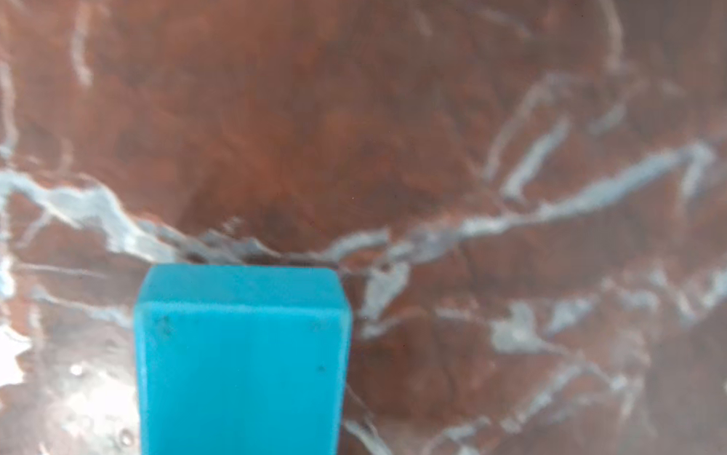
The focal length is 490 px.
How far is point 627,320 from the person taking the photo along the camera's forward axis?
0.093 metres

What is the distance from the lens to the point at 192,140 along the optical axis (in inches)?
2.89

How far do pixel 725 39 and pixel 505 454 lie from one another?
0.068 metres

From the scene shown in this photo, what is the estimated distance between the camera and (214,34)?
0.070m

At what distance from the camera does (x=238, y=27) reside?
0.070 m

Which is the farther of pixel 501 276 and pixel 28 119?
pixel 501 276

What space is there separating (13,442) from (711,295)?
12.5 cm

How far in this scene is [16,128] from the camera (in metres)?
0.068

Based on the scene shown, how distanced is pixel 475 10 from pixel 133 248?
62 mm

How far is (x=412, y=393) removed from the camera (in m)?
0.092

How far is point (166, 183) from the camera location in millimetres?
74

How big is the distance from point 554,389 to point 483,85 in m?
0.050

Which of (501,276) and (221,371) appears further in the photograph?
(501,276)

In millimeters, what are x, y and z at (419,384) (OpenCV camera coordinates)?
(9, 26, 92)

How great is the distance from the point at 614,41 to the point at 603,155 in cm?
1.5

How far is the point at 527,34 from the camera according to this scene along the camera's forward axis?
0.257 ft

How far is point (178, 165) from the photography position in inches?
2.91

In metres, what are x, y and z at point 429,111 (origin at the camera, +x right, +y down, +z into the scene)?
(0.009, -0.016, 0.079)

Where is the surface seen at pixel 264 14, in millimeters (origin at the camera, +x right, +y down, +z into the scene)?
(-15, -29, 71)
